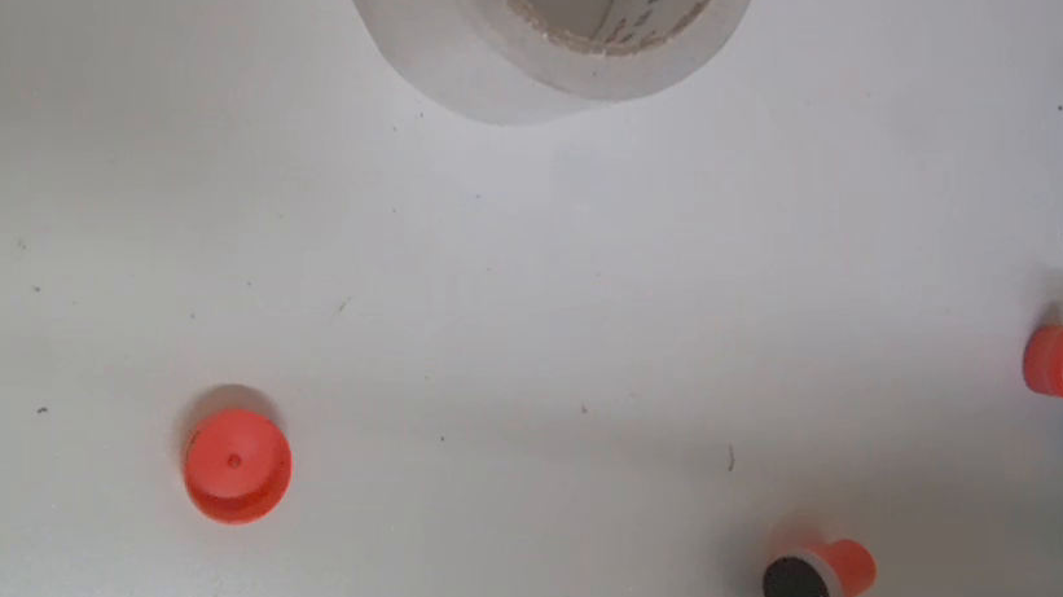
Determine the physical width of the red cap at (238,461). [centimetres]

2.6 centimetres

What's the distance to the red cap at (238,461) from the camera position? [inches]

8.5 inches

